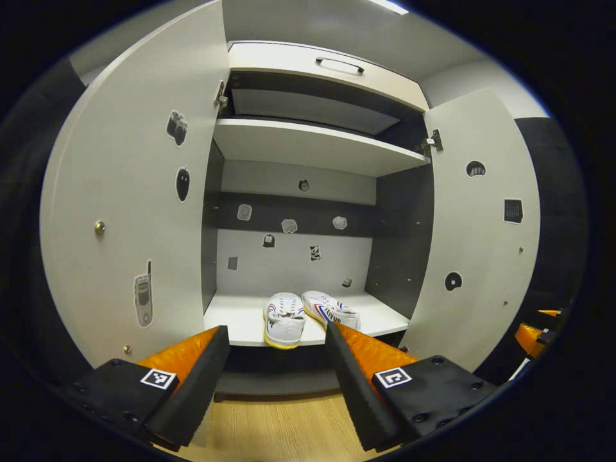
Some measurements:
Q: How far from the camera would you say the shoe cabinet at pixel 315,144 is (cm)? Use a full sentence.
A: The distance between the lens and the shoe cabinet at pixel 315,144 is 43.0 cm.
Q: How far from the camera would you say the spot at 335,270 is (cm)? Use a full sentence.
A: The distance between the lens and the spot at 335,270 is 66.1 cm.
Q: How far from the camera would you say the spot at 234,204 is (cm)? Use a full sentence.
A: The distance between the lens and the spot at 234,204 is 56.3 cm.
Q: How far from the camera would you say the spot at 141,299 is (cm)? Use a full sentence.
A: The distance between the lens and the spot at 141,299 is 10.9 cm.
Q: How far from the camera would you say the spot at 432,193 is (cm)? Use a full sentence.
A: The distance between the lens and the spot at 432,193 is 41.6 cm.
